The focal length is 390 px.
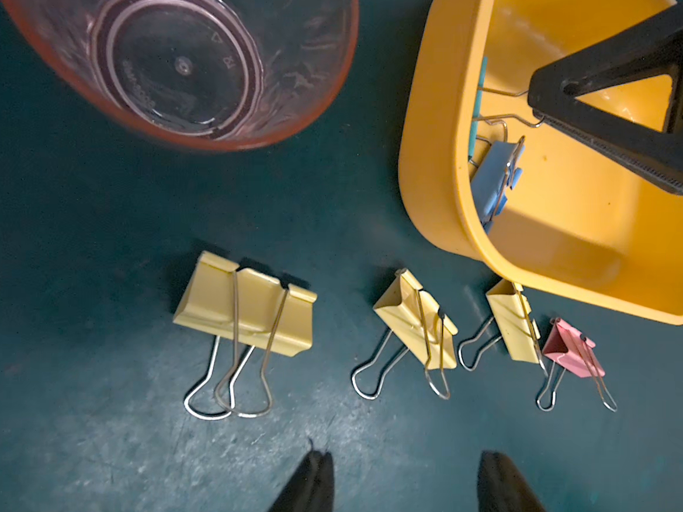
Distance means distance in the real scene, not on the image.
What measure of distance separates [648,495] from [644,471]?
30 mm

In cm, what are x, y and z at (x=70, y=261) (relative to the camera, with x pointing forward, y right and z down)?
(15.5, -9.2, 0.2)

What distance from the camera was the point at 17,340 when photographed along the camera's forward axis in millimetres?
151

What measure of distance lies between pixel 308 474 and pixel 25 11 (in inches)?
3.97

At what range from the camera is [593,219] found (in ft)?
0.877

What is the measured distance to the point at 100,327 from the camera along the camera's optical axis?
0.525ft

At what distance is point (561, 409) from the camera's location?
0.274 meters

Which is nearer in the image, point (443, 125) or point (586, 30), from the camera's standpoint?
point (443, 125)

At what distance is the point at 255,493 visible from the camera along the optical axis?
7.38 inches

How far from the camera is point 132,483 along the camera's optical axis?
6.64 inches

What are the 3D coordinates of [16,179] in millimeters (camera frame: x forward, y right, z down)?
(148, -103, -23)

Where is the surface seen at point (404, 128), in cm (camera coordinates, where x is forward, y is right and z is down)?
(18.9, 3.2, -5.8)

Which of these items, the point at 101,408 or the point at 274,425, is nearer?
the point at 101,408

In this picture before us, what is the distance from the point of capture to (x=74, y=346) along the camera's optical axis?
0.517 feet

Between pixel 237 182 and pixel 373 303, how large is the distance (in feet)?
0.275

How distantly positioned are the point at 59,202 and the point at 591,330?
1.073ft

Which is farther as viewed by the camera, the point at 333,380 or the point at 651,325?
the point at 651,325

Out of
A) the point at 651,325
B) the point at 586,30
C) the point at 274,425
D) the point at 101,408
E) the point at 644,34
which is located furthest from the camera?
the point at 651,325

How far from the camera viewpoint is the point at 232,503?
7.24 inches

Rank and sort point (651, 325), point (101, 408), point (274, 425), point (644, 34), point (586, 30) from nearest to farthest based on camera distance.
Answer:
1. point (644, 34)
2. point (101, 408)
3. point (274, 425)
4. point (586, 30)
5. point (651, 325)

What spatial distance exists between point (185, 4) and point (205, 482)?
178 mm

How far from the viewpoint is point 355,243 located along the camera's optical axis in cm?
19.7
